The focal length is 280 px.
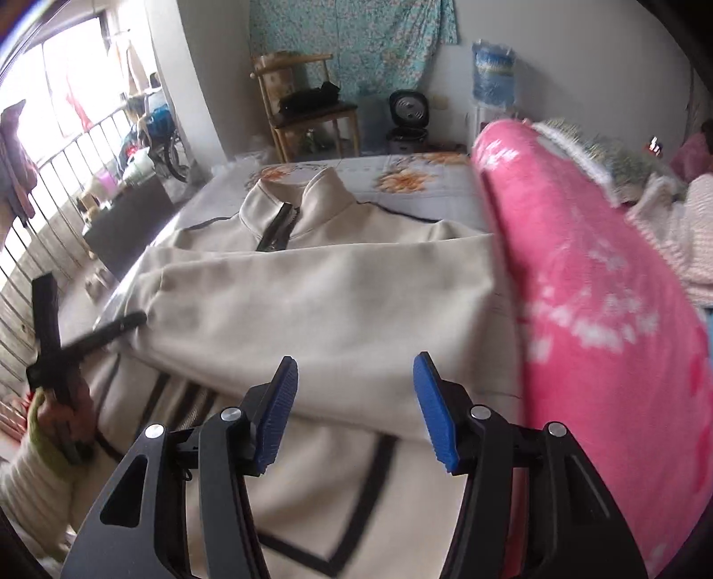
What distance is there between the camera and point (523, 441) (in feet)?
0.198

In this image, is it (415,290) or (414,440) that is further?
(415,290)

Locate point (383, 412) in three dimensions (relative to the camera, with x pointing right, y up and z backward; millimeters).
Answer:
(21, -82, -179)

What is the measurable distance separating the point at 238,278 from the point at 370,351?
0.599ft

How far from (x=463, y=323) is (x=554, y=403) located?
4.13 inches

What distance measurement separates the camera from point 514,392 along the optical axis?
0.180 metres

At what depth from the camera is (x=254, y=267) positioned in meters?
0.298

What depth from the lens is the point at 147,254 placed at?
1.201 ft

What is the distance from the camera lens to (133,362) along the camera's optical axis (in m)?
0.244

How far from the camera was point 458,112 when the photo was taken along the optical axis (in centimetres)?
138.9

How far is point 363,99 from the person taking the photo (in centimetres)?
143.1

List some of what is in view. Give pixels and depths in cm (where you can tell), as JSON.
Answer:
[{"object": "jacket", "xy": [338, 303], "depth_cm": 24.7}, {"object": "rolled pink blanket", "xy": [592, 321]}]

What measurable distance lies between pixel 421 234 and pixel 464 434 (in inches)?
10.36

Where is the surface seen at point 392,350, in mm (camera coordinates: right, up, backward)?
(30, -43, -205)

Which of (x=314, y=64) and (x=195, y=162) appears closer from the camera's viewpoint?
(x=314, y=64)

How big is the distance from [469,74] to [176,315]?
1877mm

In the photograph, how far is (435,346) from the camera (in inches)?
7.82

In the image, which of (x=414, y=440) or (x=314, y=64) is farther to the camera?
(x=314, y=64)
